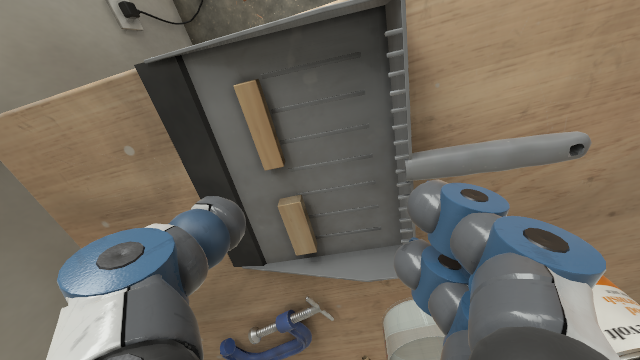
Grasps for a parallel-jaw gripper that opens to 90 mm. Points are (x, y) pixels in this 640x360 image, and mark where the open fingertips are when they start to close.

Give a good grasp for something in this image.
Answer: [[279, 227], [320, 220]]

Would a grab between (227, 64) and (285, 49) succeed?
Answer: No

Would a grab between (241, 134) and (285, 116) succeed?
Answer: Yes

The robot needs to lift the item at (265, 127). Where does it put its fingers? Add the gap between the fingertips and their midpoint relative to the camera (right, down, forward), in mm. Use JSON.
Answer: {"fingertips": [[241, 131], [285, 120]], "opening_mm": 43, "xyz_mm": [-52, -50, 232]}

